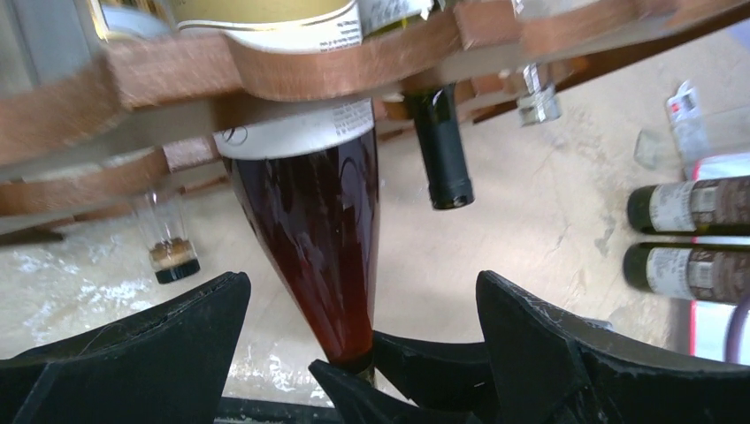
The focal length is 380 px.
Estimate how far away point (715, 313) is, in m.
0.543
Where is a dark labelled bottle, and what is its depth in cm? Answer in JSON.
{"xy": [392, 19], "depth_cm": 20.2}
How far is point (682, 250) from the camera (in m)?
0.476
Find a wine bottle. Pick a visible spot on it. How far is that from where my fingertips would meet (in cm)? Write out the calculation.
Where the fingertips would meet: at (360, 280), depth: about 14.8 cm
Wine bottle: at (699, 208), depth: about 45.8 cm
Ahead = object depth - fingertip depth = 45.8 - 14.8 = 31.0 cm
Right of the fingertips: about 39.6 cm
Down from the fingertips: about -3.4 cm
Total distance = sqrt(ahead^2 + right^2 + down^2) = sqrt(31.0^2 + 39.6^2 + (-3.4)^2) = 50.4 cm
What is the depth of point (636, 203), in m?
0.533
